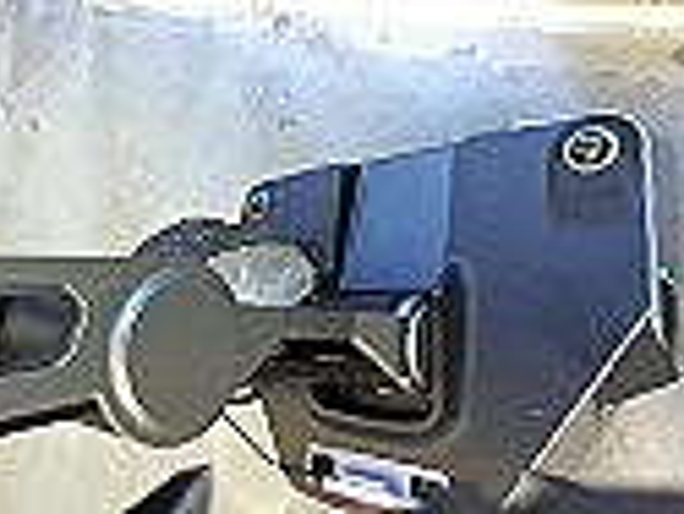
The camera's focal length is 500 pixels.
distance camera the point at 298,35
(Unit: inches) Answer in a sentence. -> The z-distance from the camera to the point at 298,35 is 48.0 in.
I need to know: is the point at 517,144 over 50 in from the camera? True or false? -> False
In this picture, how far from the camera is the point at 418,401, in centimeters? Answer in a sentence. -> The range from the camera to the point at 418,401 is 64.5 cm.
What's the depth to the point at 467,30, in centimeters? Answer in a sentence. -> From where the picture was taken, the point at 467,30 is about 97.2 cm away.
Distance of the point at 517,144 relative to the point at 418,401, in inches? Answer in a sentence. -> distance from the point at 418,401 to the point at 517,144 is roughly 14.0 in
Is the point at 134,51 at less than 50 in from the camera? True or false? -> False
